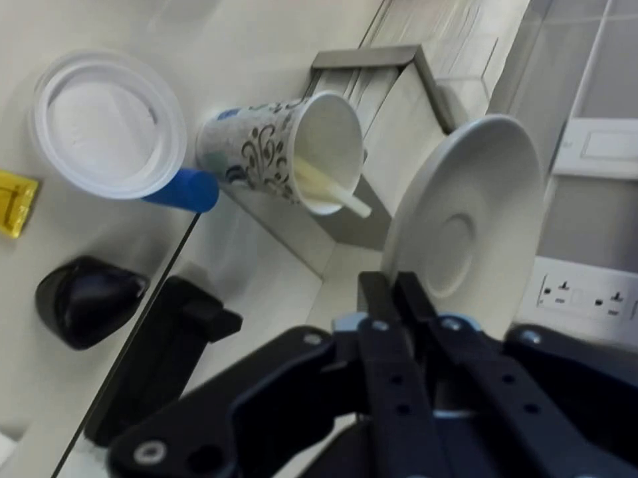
Tell me the distance from the viewpoint to the saucer at [472, 213]. Measure in cm. 20.8
Nearer to camera: the surface at [352, 344], or the surface at [442, 213]? surface at [352, 344]
Does the gap between the lens and the surface at [207, 232] exceed 23 cm? (yes/no) yes
What's the distance to the surface at [201, 374] from the camera position? Measure in cm. 43.5
Which of the surface at [140, 344] and the surface at [433, 66] is at the front, depth-wise? surface at [140, 344]
